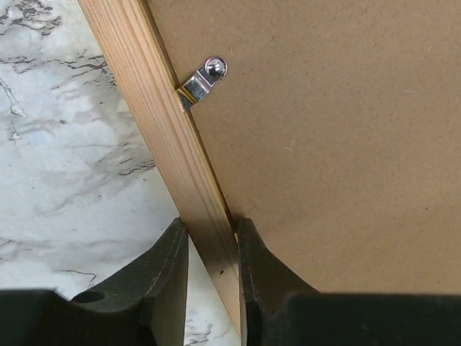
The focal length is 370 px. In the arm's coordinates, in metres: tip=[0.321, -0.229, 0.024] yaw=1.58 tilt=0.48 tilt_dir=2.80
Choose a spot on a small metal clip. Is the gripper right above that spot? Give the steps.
Small metal clip: at (207, 75)
Where the gripper would land: (214, 226)
Offset right in the picture ≈ 0.000 m
Offset up in the picture ≈ 0.059 m
Picture right, in the arm's axes = (cos(yaw), sin(yaw)) = (cos(1.58), sin(1.58)) = (-0.009, 1.000)
Picture up, in the arm's axes = (-sin(yaw), cos(yaw)) = (-1.000, -0.009)
Move = offset right · picture right + offset up · picture up = 0.000 · (-0.009, 1.000) + 0.059 · (-1.000, -0.009) = (-0.059, -0.001) m
Target = tip + move = (0.321, -0.229) + (-0.059, -0.001) = (0.262, -0.230) m
Length of the move = √((-0.059)² + (-0.001)²) = 0.059 m
Lined up (within 0.02 m)? 0.059 ≥ 0.02, so no
